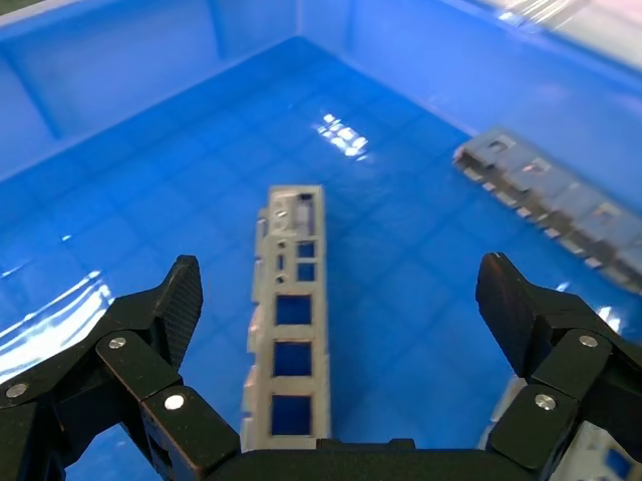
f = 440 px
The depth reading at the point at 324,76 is 0.380 m.
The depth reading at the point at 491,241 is 0.282 m.
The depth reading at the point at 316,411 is 0.180 m.
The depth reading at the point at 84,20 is 0.282 m.
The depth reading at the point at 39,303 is 0.253 m.
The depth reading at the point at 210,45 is 0.361 m.
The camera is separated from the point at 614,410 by 0.101 m.
